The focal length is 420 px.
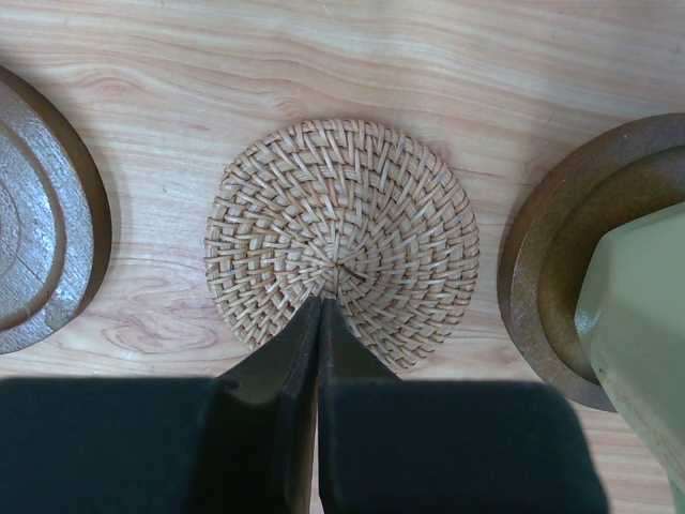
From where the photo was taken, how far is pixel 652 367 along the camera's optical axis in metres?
0.095

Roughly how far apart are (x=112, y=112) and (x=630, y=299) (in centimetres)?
16.5

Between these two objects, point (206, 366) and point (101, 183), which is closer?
point (101, 183)

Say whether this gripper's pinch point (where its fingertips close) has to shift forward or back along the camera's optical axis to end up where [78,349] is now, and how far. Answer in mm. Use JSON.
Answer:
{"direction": "forward", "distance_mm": 19}

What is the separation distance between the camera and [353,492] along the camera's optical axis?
0.028 metres

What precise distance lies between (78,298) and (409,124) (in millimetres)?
132

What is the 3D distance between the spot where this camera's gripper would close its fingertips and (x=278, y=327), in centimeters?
1.8

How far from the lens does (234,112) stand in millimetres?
137

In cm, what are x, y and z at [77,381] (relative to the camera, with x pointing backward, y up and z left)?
(-3.4, -1.0, 2.1)

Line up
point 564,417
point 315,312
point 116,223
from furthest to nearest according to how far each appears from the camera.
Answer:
point 116,223 → point 315,312 → point 564,417

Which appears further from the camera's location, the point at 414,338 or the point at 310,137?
the point at 414,338

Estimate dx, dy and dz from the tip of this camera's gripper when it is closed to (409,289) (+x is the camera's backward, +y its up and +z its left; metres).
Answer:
(0.000, 0.007, -0.031)

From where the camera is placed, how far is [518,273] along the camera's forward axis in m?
0.142

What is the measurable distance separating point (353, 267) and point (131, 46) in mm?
102

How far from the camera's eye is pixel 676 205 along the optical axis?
12.8 cm

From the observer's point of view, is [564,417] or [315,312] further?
[315,312]

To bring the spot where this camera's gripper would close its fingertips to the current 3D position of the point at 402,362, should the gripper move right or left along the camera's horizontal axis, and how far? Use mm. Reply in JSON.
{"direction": "right", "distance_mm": 31}

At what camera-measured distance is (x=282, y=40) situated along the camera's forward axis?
0.427 ft

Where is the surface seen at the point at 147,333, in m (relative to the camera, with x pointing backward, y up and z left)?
(-0.165, -0.032, 0.076)

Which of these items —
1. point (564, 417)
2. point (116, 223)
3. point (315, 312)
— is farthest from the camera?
point (116, 223)

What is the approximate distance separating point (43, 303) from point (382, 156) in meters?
0.133

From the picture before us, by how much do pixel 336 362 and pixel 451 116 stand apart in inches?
3.61

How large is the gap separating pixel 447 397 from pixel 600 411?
7.12 inches

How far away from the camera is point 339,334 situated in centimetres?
10.6

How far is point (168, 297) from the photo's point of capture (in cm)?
15.9

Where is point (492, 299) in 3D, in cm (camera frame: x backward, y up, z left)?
(-15.7, -1.7, -5.8)

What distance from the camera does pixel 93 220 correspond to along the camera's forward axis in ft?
0.463
